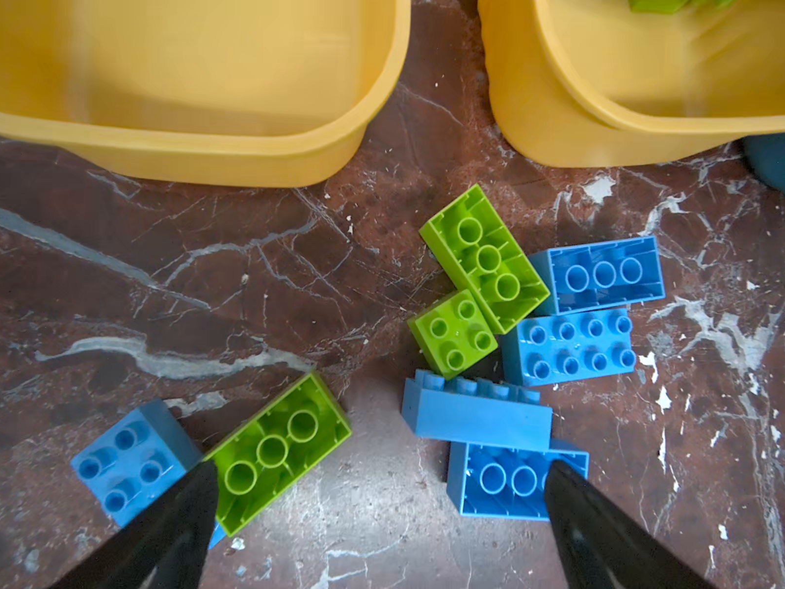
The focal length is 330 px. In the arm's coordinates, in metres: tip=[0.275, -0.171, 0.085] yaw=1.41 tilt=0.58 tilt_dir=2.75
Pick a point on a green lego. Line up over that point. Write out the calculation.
Green lego: at (280, 452)
Going straight down, the gripper lands at: (354, 414)
Error right in the picture ≈ -0.035 m
Error up in the picture ≈ -0.010 m
Picture right, in the arm's axes = (cos(yaw), sin(yaw)) = (cos(1.41), sin(1.41)) = (0.160, 0.987)
Picture up, in the arm's axes = (-sin(yaw), cos(yaw)) = (-0.987, 0.160)
Move = error right × picture right + error up × picture up = -0.035 × (0.160, 0.987) + (-0.010) × (-0.987, 0.160) = (0.004, -0.036) m
Target = tip + move = (0.275, -0.171) + (0.004, -0.036) = (0.279, -0.207) m
Length of the move = √(0.004² + (-0.036)²) = 0.036 m
Lined up already (within 0.02 m)? 0.036 ≥ 0.02, so no
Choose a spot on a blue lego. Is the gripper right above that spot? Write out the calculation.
Blue lego: at (503, 479)
Going straight down, the gripper lands at: (354, 414)
Error right in the picture ≈ 0.069 m
Error up in the picture ≈ -0.026 m
Picture right, in the arm's axes = (cos(yaw), sin(yaw)) = (cos(1.41), sin(1.41)) = (0.160, 0.987)
Picture up, in the arm's axes = (-sin(yaw), cos(yaw)) = (-0.987, 0.160)
Move = error right × picture right + error up × picture up = 0.069 × (0.160, 0.987) + (-0.026) × (-0.987, 0.160) = (0.037, 0.064) m
Target = tip + move = (0.275, -0.171) + (0.037, 0.064) = (0.312, -0.107) m
Length of the move = √(0.037² + 0.064²) = 0.074 m
Lined up (within 0.02 m)? 0.074 ≥ 0.02, so no
